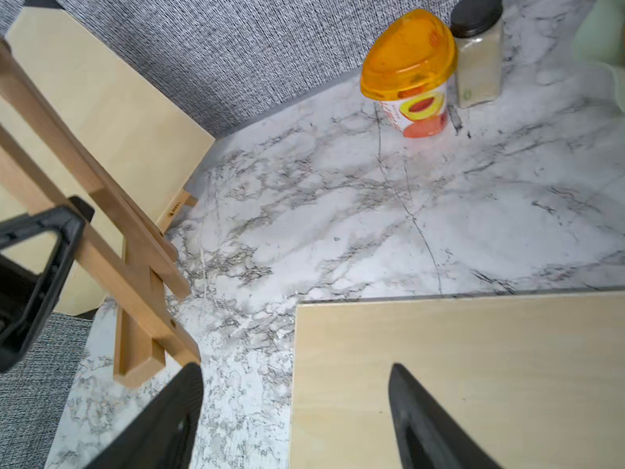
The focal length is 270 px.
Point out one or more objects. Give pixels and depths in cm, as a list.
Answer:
- flat board (502, 371): 25.0 cm

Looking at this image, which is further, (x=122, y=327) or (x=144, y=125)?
(x=144, y=125)

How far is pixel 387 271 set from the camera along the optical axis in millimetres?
334

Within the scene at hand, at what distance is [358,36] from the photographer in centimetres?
42.8

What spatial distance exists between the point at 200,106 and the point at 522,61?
0.57m

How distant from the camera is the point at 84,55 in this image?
37.9 cm

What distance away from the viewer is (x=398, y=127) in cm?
37.1

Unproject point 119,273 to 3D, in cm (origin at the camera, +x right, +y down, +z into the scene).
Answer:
(-12.3, 2.3, 16.2)

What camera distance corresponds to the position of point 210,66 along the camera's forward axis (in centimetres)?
50.0

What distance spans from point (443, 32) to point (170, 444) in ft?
1.18

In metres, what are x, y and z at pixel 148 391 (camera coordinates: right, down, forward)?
(-0.296, 0.263, 0.467)

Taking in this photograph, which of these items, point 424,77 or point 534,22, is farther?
point 534,22

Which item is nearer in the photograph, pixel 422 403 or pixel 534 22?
pixel 422 403

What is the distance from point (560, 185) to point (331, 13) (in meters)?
0.37

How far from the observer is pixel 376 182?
38.7 cm

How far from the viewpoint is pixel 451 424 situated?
0.07m

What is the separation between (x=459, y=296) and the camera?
0.29 m

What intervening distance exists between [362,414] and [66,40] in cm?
60.7
